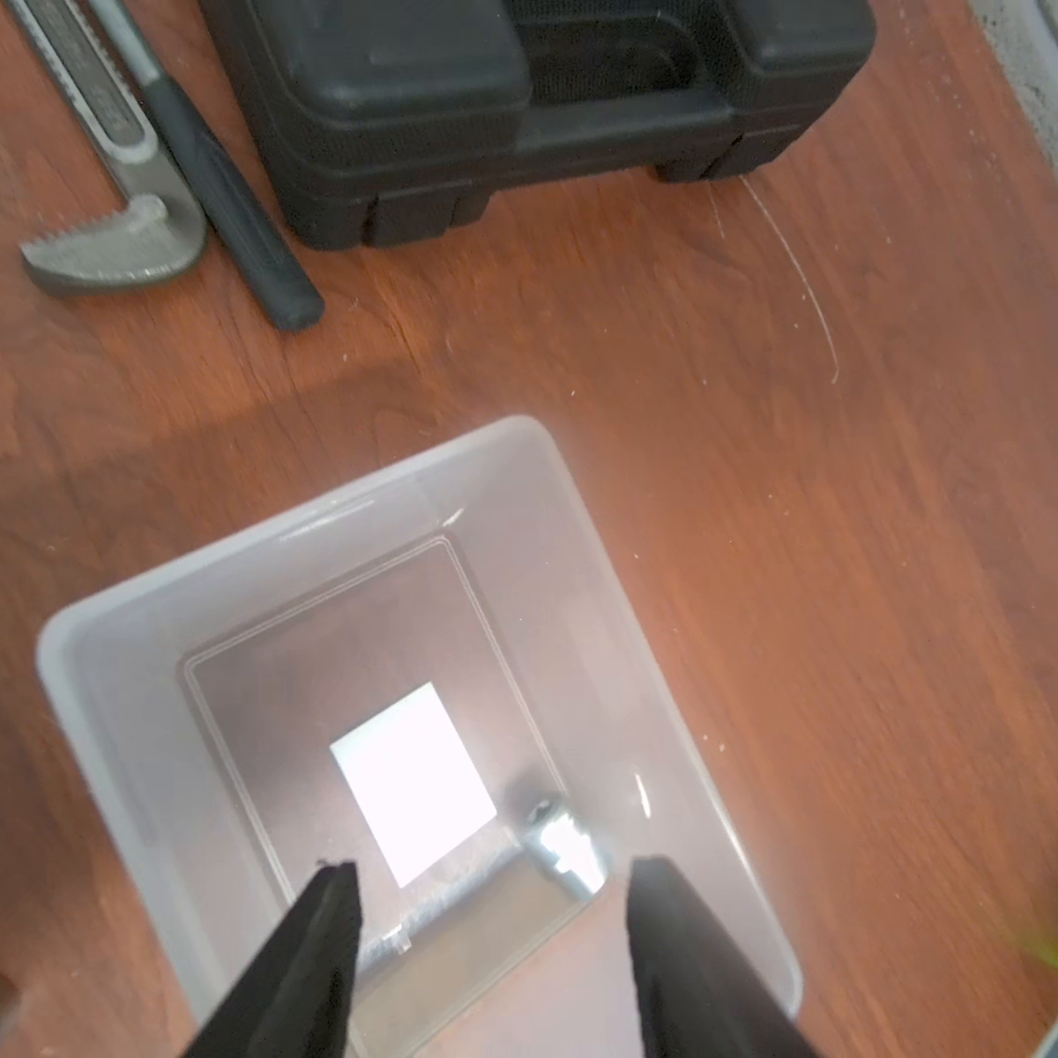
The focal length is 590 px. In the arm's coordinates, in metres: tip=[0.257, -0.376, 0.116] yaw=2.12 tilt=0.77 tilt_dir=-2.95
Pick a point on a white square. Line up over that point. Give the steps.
White square: pixel (410, 779)
Spot straight below the gripper: (402, 789)
Error right in the picture ≈ 0.002 m
Error up in the picture ≈ 0.003 m
Picture right, in the arm's axes = (cos(yaw), sin(yaw)) = (cos(2.12), sin(2.12)) = (-0.522, 0.853)
Picture up, in the arm's axes = (-sin(yaw), cos(yaw)) = (-0.853, -0.522)
Move = error right · picture right + error up · picture up = 0.002 · (-0.522, 0.853) + 0.003 · (-0.853, -0.522) = (-0.004, 0.000) m
New position = tip + move = (0.257, -0.376) + (-0.004, 0.000) = (0.253, -0.376) m
Distance to move = √((-0.004)² + 0.000²) = 0.004 m
Already lined up (within 0.02 m)? 0.004 < 0.02, so yes
